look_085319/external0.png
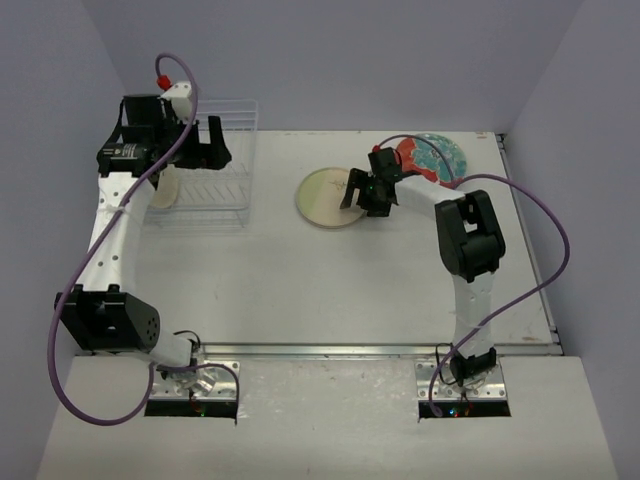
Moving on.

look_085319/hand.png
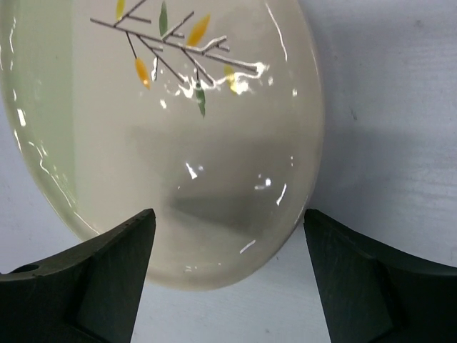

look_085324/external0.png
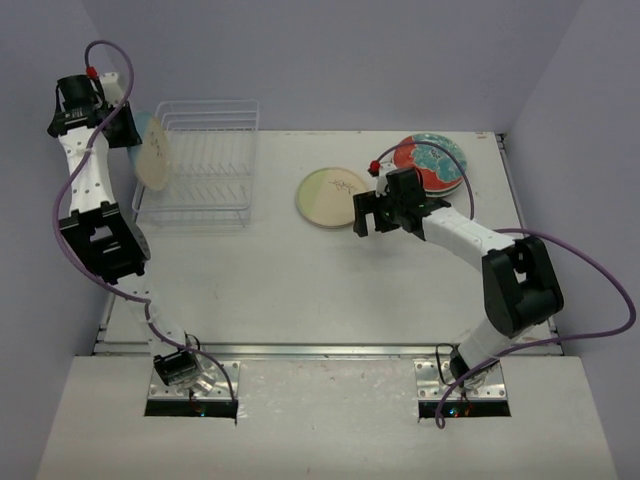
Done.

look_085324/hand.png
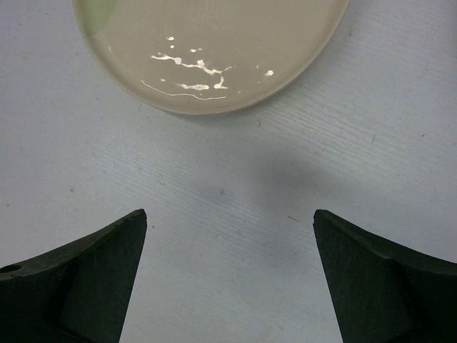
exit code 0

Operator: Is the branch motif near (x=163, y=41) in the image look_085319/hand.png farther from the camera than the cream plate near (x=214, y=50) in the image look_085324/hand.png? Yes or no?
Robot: no
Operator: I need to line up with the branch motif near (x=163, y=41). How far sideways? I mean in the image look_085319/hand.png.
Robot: left by 0.035 m
